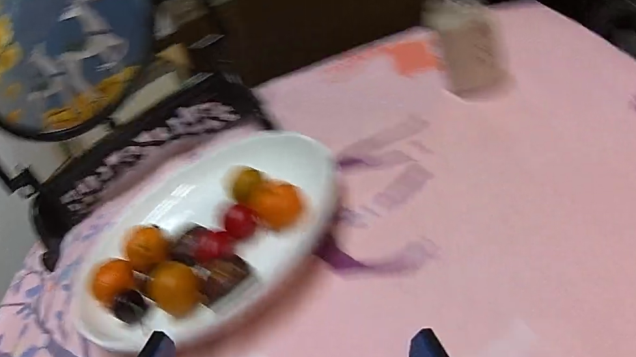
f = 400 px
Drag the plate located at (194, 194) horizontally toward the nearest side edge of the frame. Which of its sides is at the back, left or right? right
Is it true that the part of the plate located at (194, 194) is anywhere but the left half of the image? no
